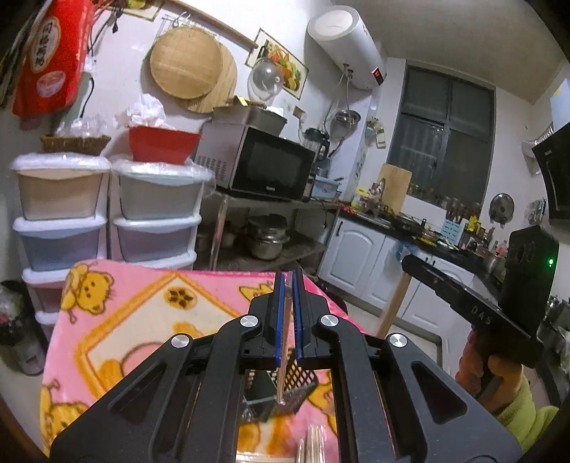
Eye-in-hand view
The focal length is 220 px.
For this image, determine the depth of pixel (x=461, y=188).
1.66 metres
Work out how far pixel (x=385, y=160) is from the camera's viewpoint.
2.02 metres
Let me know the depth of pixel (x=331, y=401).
0.32 metres
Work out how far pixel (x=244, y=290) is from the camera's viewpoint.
0.64 metres
